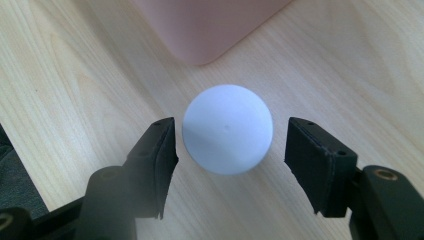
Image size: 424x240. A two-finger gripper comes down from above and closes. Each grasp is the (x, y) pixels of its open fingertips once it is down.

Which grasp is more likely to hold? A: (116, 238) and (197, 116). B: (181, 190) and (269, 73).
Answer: B

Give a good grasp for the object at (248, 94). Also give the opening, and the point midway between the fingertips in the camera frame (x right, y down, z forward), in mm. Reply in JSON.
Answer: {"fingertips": [[177, 154], [277, 109]], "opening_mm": 63, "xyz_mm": [9, 7, 125]}

